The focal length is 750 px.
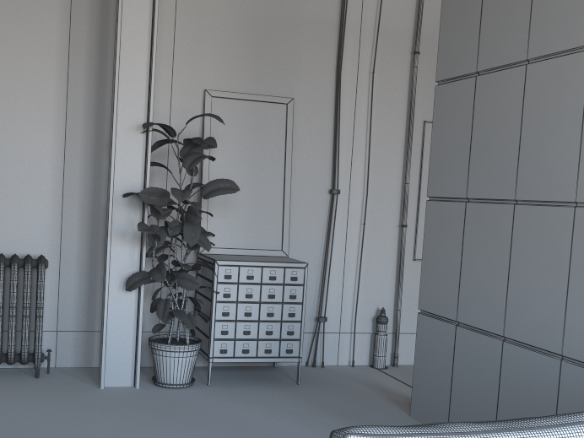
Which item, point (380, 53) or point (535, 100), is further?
point (380, 53)

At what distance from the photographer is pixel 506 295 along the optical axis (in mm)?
4563

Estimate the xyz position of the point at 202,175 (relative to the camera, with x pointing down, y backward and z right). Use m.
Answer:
(-0.38, -6.44, -0.77)

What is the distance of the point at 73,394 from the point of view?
542cm

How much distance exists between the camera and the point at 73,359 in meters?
6.23

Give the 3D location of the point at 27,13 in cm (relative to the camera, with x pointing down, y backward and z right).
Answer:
(-167, -598, -214)

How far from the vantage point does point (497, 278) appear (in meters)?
4.66

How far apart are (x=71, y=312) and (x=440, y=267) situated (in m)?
3.07

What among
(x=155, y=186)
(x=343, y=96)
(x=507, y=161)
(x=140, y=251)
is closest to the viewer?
(x=507, y=161)

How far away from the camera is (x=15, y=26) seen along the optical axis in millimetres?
5957

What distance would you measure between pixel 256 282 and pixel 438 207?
161 centimetres

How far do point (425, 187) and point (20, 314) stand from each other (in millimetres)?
3890

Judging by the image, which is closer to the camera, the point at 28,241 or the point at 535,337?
the point at 535,337

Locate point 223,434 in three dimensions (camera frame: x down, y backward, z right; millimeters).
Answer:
(1395, -4785, -445)

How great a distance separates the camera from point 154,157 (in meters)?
6.39

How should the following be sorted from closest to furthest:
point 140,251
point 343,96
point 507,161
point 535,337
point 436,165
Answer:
1. point 535,337
2. point 507,161
3. point 436,165
4. point 140,251
5. point 343,96

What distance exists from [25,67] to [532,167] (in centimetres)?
398

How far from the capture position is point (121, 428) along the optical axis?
474cm

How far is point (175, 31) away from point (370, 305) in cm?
309

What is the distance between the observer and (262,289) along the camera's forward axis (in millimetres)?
6073

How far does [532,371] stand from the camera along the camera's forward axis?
4299 millimetres

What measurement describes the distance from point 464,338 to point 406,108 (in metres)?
2.88

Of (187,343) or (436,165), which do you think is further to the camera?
(187,343)
